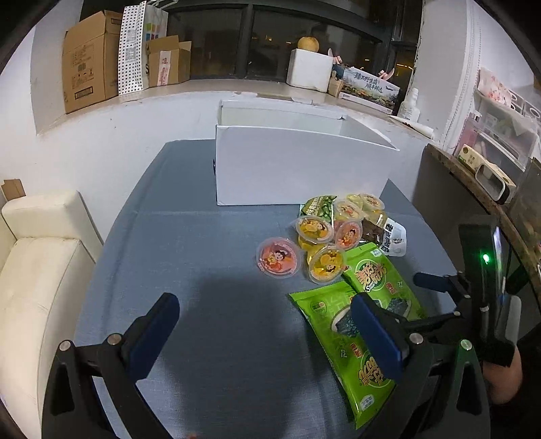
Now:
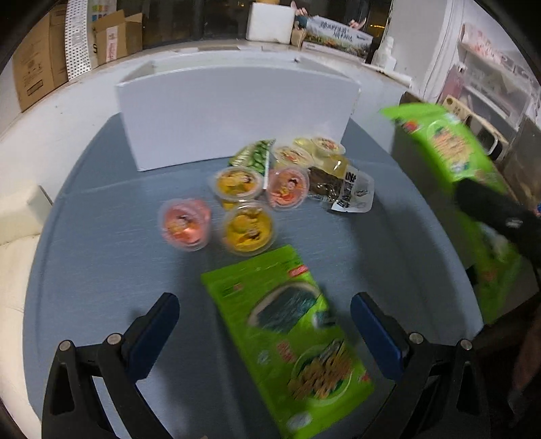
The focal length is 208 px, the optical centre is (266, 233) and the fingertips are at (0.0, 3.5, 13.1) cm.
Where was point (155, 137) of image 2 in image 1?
[240, 179]
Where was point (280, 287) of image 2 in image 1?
[349, 306]
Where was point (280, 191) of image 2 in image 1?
[343, 238]
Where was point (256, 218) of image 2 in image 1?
[334, 257]
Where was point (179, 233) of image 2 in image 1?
[273, 263]
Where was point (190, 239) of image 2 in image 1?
[281, 269]
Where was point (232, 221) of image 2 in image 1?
[319, 258]
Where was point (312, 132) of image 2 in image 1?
[358, 188]
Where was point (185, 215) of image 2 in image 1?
[283, 250]
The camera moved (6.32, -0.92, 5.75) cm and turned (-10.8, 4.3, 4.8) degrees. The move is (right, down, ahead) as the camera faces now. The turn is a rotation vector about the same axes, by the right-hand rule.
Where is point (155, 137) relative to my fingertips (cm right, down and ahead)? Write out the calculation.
In image 1: (240, 179)
Lens distortion: too large to triangulate
Estimated depth: about 19.0 cm
Right of the camera: about -12.5 cm
Down from the camera: about -10.8 cm
From the fingertips = (right, down, depth) - fingertips = (-12.5, -10.8, 19.0) - (0.0, 3.5, 13.1) = (-12.5, -14.3, 5.9) cm
Between the fingers? no
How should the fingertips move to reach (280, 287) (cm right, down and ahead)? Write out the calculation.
In image 1: (349, 306)
Lens distortion: too large to triangulate
Estimated depth: about 14.5 cm
Right of the camera = (x - centre x) * depth / focal length = (280 - 266) * 14.5 / 208 = 1.0 cm
Down from the camera = (y - centre y) * depth / focal length = (287 - 233) * 14.5 / 208 = 3.8 cm
From the fingertips = (right, down, depth) - fingertips = (1.0, 3.8, 14.5) - (0.0, 3.5, 13.1) = (1.0, 0.3, 1.4) cm
Between the fingers? maybe
